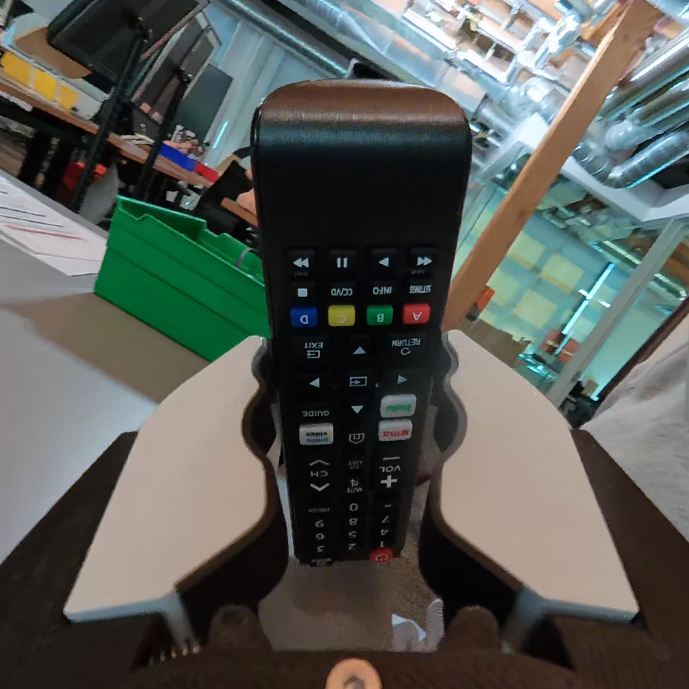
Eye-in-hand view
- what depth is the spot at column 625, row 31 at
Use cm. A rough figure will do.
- around 265 centimetres
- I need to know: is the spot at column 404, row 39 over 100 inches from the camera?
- yep
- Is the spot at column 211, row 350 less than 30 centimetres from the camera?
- nope
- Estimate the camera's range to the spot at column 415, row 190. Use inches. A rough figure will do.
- around 4 inches
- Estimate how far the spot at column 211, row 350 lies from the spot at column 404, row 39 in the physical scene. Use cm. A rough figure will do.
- around 555 centimetres
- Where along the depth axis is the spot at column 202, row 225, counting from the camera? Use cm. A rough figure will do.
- around 67 centimetres
